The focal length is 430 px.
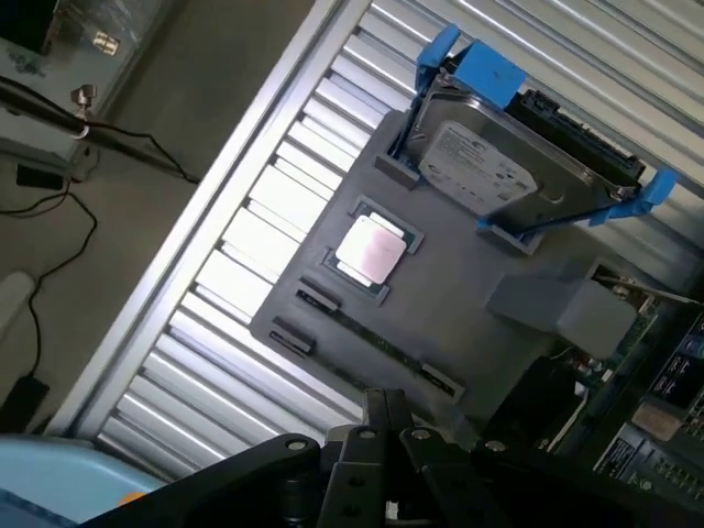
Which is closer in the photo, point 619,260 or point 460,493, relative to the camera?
point 460,493

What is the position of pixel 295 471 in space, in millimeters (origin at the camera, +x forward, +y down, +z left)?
(96, 45, 12)

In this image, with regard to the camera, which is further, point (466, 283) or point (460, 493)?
point (466, 283)

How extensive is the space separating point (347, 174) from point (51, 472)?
0.304 metres

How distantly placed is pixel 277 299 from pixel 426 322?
0.116 m

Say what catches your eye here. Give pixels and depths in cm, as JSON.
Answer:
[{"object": "grey holder", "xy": [462, 287], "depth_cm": 33.1}, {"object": "ram", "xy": [374, 340], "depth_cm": 33.3}, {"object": "square silver processor chip", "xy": [374, 252], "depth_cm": 31.9}]

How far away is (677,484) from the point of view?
0.280 metres

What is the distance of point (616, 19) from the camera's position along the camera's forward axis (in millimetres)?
338

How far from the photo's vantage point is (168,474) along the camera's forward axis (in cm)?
34.7

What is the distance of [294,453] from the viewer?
3.80 inches

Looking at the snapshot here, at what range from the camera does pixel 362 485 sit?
0.084 meters

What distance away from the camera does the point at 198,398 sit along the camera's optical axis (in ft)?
1.141

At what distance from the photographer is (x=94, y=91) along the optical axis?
1.426 ft

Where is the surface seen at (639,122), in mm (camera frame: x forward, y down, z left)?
(337, -115, -227)

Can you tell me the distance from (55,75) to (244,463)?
50.26 inches

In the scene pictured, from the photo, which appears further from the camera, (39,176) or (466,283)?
(39,176)

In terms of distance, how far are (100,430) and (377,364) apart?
0.233m

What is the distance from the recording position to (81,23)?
1033 millimetres
